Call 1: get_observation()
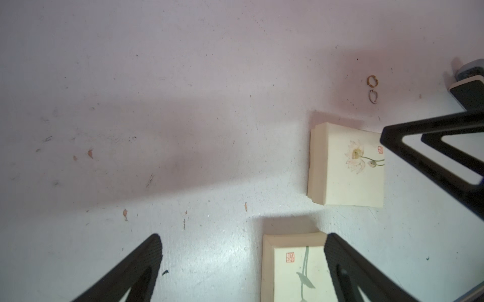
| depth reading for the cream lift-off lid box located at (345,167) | 194 mm. |
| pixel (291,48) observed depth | 228 mm. |
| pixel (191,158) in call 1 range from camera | 182 mm. |
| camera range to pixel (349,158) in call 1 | 197 mm. |
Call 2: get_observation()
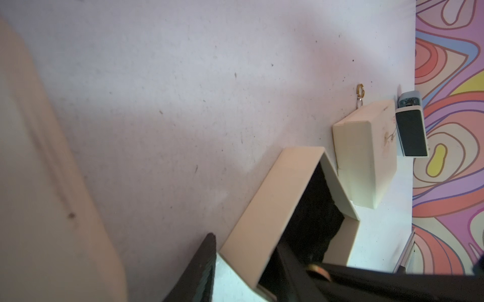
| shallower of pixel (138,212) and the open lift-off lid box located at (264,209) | Pixel (138,212). |
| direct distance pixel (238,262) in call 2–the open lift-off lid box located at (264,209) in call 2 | 31 mm. |
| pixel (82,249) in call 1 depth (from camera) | 152 mm. |
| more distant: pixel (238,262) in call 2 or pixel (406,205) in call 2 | Pixel (406,205) in call 2. |
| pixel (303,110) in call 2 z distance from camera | 148 mm. |
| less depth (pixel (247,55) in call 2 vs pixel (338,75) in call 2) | Pixel (247,55) in call 2. |
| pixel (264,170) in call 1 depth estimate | 203 mm. |
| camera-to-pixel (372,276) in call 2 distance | 71 mm. |
